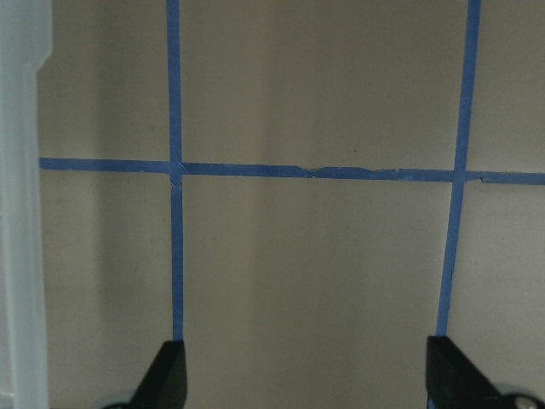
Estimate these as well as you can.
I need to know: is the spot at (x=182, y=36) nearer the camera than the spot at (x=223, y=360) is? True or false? true
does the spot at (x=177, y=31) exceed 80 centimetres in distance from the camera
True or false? false
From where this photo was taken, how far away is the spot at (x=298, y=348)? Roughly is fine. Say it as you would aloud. thirty-six centimetres
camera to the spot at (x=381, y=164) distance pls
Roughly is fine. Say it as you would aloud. thirty-three centimetres
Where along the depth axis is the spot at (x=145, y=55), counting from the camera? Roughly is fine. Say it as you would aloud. thirty-two centimetres
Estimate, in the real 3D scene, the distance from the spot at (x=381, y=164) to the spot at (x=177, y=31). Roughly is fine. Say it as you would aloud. twenty centimetres
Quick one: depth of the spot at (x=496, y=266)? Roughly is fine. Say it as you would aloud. thirty-five centimetres
